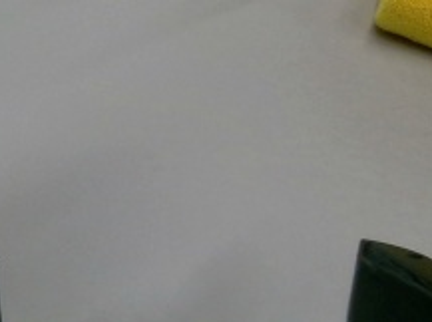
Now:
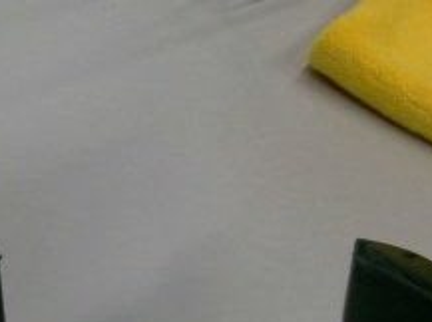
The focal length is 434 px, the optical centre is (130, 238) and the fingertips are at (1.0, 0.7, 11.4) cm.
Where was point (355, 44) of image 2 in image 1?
[431, 1]
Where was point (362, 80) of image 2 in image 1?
out of view
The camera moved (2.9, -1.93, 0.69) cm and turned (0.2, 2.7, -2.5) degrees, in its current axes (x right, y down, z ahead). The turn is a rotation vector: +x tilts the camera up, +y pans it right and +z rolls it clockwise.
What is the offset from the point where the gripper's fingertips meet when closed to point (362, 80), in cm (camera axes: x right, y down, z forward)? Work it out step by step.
Match in image 1: out of view, so can't triangulate
Estimated depth ≈ 23.1 cm
Right of the camera ≈ 12.5 cm
Down from the camera ≈ -8.5 cm
Offset = (right, down, depth) - fingertips = (12.5, -8.5, 23.1) - (1.0, 0.7, 11.4) = (11.5, -9.2, 11.7) cm
Between the fingers? no
